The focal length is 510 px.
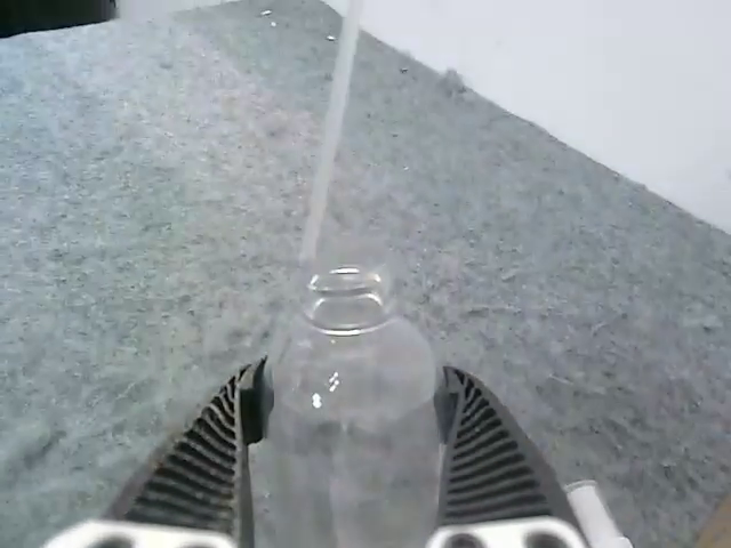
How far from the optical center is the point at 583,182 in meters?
0.383

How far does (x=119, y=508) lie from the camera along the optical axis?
0.078m

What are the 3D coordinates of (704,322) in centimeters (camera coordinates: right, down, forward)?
(19.5, 2.8, 30.6)

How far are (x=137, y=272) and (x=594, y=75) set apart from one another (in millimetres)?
344

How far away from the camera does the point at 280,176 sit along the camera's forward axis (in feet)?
1.120

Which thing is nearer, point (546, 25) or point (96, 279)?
point (96, 279)

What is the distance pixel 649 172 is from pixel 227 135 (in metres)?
0.311

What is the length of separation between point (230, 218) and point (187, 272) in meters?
0.046

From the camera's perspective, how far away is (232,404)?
110 mm

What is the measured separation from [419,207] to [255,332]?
0.457 ft

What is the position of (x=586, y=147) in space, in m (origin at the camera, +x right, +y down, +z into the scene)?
(0.168, -0.101, 0.411)

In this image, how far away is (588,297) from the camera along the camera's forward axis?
0.307 m

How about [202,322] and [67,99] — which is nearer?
[202,322]

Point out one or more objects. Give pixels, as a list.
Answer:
- clear bottle (348, 445)

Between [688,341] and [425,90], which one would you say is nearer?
[688,341]

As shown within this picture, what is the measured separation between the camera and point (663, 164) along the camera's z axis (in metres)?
0.380

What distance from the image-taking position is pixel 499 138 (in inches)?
16.01

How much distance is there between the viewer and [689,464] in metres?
0.246
